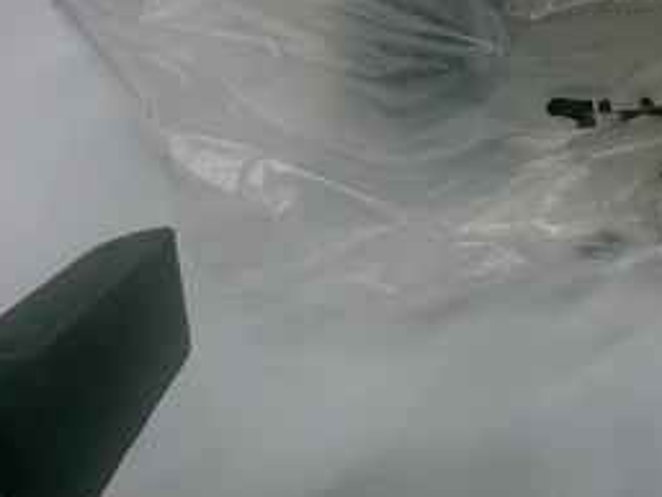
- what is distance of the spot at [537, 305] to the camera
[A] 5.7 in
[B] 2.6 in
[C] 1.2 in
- [A]
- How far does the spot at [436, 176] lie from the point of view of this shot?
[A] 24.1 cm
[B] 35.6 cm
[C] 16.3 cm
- [C]
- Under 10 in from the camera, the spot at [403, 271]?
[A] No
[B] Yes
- [B]
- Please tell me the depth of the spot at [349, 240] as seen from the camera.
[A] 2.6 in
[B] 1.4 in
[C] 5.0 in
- [C]
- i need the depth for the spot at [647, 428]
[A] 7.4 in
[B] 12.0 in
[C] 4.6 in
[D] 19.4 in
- [C]
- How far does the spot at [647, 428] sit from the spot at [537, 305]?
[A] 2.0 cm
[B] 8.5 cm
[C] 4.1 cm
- [C]
